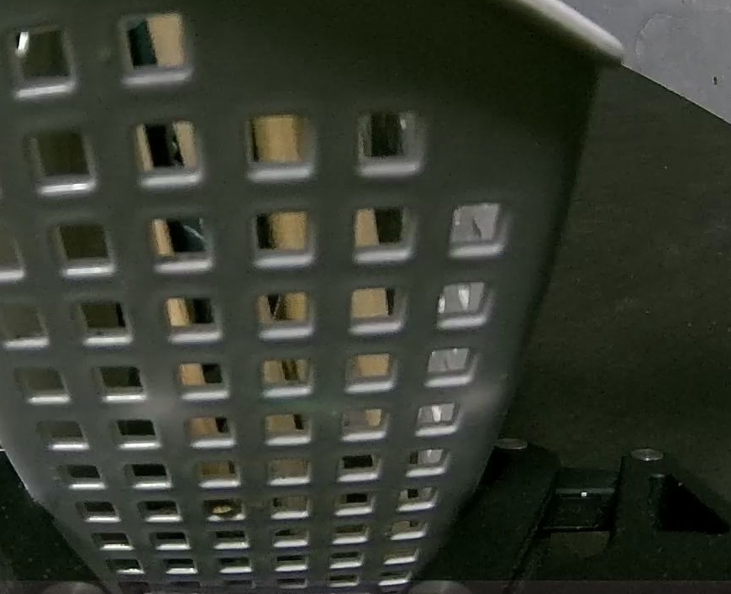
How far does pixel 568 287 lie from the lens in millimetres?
245

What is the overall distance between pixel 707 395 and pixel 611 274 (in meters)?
0.072

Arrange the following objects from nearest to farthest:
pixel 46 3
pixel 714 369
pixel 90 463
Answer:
pixel 46 3 → pixel 90 463 → pixel 714 369

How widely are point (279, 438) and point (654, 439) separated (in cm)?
15.3

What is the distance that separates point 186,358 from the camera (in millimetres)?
64

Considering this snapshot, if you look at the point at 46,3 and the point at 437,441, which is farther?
the point at 437,441

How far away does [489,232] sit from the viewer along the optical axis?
0.200 feet

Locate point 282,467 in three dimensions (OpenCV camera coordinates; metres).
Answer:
(-0.010, 0.022, 0.079)

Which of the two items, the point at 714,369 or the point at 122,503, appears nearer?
the point at 122,503

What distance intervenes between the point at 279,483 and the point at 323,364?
2.2cm

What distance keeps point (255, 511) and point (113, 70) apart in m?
0.060

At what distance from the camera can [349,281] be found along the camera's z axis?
0.061 m

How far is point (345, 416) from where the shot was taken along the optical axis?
0.075m

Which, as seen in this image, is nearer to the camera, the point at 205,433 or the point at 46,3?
the point at 46,3

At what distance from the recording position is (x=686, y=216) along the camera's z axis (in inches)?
11.62

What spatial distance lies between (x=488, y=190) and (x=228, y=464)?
48mm

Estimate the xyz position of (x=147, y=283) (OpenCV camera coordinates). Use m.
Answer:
(-0.021, -0.001, 0.058)

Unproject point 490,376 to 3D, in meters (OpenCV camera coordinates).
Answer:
(0.015, 0.009, 0.071)

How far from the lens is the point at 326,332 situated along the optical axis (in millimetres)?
64

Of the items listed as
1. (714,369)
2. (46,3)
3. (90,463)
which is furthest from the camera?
(714,369)

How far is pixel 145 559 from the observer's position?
0.084 m

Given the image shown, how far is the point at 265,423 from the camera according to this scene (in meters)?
0.073

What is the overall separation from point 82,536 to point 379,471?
0.044 meters
